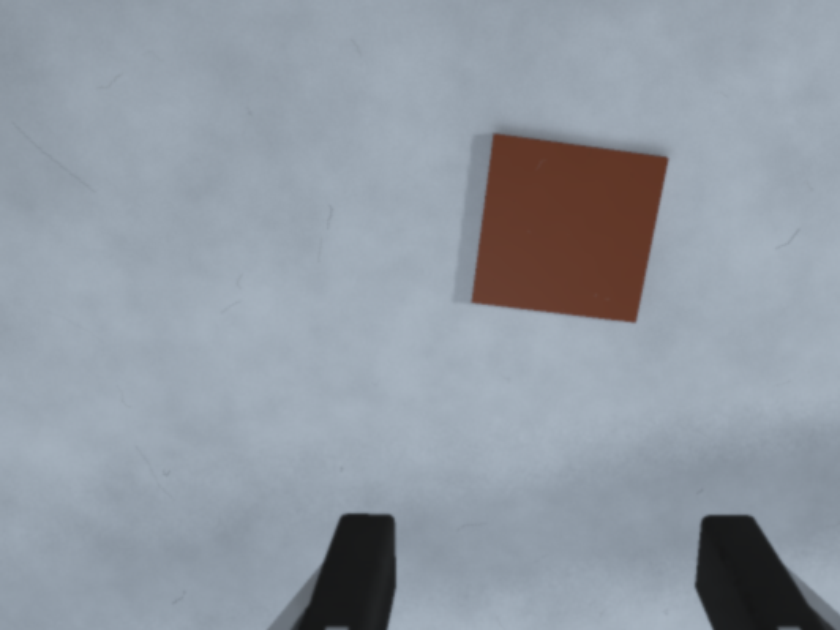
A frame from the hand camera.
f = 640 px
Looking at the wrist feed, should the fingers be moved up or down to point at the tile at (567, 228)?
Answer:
The gripper, to aim squarely at the tile at (567, 228), must move in the image up.
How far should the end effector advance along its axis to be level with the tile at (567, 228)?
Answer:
Along where the gripper points, the separation between its tips and the tile at (567, 228) is 7.0 inches.
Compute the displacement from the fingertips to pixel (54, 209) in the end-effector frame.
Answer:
My fingers reach pixel (54, 209) once I move 7.7 inches left, 1.2 inches up and 7.1 inches forward.
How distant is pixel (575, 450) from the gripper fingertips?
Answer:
Distance from the fingertips to pixel (575, 450): 8.2 inches.
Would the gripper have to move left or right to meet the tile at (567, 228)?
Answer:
In this image, the tile at (567, 228) sits on the gripper's right.
